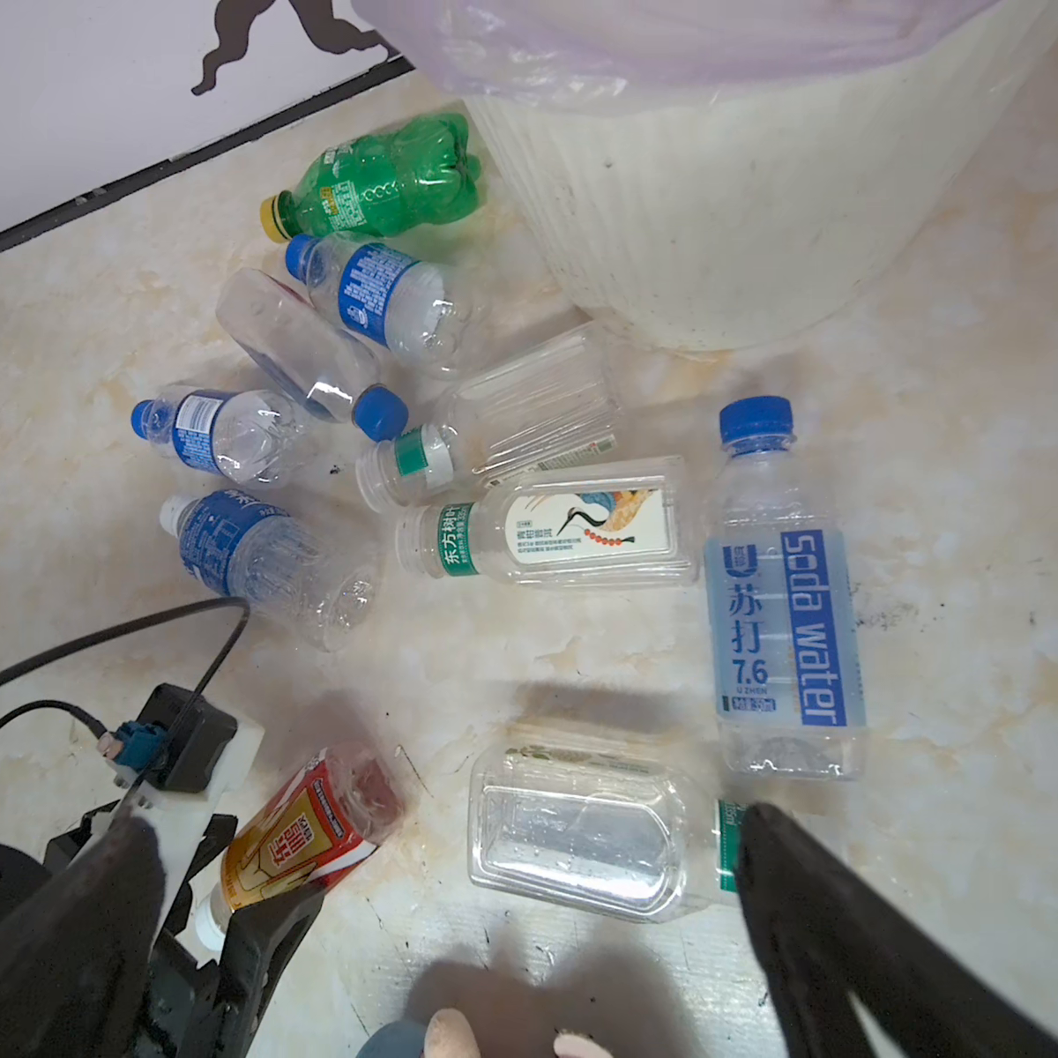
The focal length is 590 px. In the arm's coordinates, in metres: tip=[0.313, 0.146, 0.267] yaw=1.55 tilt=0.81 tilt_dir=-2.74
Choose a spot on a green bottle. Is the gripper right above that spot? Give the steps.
Green bottle: pixel (398, 178)
Where the gripper would land: (627, 717)
Error right in the image ≈ -0.110 m
Error up in the image ≈ 0.310 m
Image right, in the arm's axes = (cos(yaw), sin(yaw)) = (cos(1.55), sin(1.55)) = (0.021, 1.000)
Image up, in the arm's axes = (-sin(yaw), cos(yaw)) = (-1.000, 0.021)
Move = error right * image right + error up * image up = -0.110 * (0.021, 1.000) + 0.310 * (-1.000, 0.021) = (-0.312, -0.103) m
New position = tip + move = (0.313, 0.146) + (-0.312, -0.103) = (0.001, 0.043) m
Length of the move = sqrt((-0.312)^2 + (-0.103)^2) = 0.329 m
Lined up (within 0.02 m)? 0.329 >= 0.02, so no
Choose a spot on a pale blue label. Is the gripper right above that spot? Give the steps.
Pale blue label: pixel (221, 519)
Where the gripper would land: (627, 717)
Error right in the image ≈ -0.230 m
Error up in the image ≈ 0.110 m
Image right, in the arm's axes = (cos(yaw), sin(yaw)) = (cos(1.55), sin(1.55)) = (0.021, 1.000)
Image up, in the arm's axes = (-sin(yaw), cos(yaw)) = (-1.000, 0.021)
Move = error right * image right + error up * image up = -0.230 * (0.021, 1.000) + 0.110 * (-1.000, 0.021) = (-0.115, -0.228) m
New position = tip + move = (0.313, 0.146) + (-0.115, -0.228) = (0.198, -0.082) m
Length of the move = sqrt((-0.115)^2 + (-0.228)^2) = 0.255 m
Lined up (within 0.02 m)? 0.255 >= 0.02, so no
